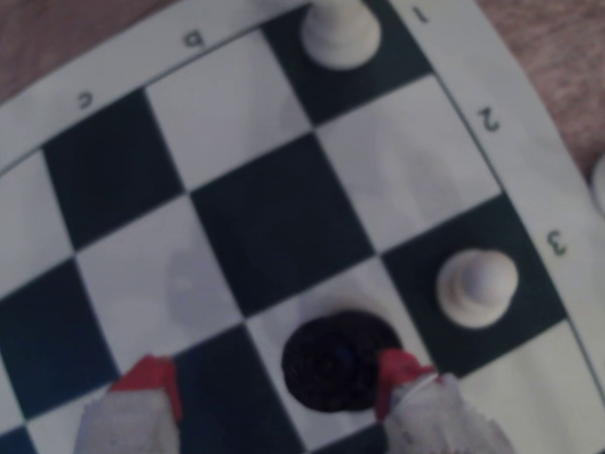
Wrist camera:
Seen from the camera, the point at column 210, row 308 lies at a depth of 0.155m.
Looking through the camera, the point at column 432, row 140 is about 0.158m away.
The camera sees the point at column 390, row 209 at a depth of 0.155m.
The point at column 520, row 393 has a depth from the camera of 0.142m.
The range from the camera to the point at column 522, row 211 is 0.151m.
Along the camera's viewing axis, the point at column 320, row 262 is 0.155m out.
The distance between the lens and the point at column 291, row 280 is 0.155m.
